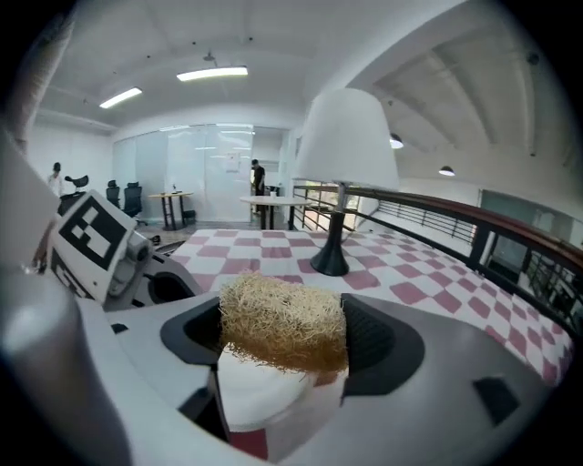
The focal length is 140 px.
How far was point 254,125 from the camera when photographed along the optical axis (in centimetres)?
271.9

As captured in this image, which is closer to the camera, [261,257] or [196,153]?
[261,257]

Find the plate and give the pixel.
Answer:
(255, 400)

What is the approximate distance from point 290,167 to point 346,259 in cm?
325.9

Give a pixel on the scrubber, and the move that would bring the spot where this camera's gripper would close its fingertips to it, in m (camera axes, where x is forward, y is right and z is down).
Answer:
(283, 319), offset (-0.045, 0.004, -0.008)

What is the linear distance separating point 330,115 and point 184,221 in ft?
12.364

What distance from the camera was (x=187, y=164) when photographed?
2732 mm

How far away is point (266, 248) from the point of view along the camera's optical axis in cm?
39.8

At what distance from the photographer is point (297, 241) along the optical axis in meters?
0.467

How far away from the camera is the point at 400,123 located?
305.4cm

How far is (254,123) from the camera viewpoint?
270.2 cm

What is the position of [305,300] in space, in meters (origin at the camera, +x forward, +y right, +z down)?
(0.070, 0.008, 0.039)

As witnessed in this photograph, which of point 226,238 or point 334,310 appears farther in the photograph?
point 226,238

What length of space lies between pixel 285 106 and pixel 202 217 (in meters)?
3.415

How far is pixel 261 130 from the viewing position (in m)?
3.028

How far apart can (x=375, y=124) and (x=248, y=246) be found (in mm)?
415

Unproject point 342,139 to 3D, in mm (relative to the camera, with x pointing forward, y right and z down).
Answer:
(172, 76, -130)

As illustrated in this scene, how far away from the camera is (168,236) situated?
2184 mm
